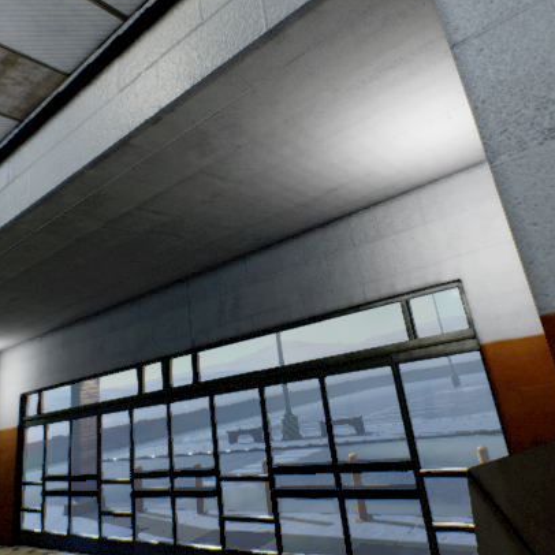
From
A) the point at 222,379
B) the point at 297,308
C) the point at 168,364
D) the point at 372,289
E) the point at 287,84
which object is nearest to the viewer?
the point at 287,84

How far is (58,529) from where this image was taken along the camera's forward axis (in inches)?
415

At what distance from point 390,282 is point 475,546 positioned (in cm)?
339

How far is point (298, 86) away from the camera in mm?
2788

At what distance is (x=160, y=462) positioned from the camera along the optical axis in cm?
2027

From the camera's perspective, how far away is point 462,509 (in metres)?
7.25

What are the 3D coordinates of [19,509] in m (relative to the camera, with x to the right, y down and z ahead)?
(-5.27, 4.68, 10.02)

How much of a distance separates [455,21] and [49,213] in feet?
13.0

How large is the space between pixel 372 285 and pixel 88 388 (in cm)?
1012

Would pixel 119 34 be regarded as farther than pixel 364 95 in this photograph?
Yes

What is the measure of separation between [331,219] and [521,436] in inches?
118

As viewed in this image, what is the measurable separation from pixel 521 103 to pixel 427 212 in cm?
362

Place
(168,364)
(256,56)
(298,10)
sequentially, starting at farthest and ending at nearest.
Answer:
(168,364) > (256,56) > (298,10)

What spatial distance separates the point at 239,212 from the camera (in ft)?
15.7

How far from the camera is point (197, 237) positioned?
5369 millimetres

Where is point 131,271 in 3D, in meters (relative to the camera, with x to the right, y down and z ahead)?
(-2.04, -0.13, 6.38)

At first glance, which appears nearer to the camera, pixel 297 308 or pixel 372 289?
pixel 372 289

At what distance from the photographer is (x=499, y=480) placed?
6.97 feet

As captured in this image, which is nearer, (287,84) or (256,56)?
(256,56)

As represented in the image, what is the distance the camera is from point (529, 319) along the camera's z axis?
4.00 metres

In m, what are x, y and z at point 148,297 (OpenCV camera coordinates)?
(-2.21, 0.29, 7.83)

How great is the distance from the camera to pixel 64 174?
11.9 ft

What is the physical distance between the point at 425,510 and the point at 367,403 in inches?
1193
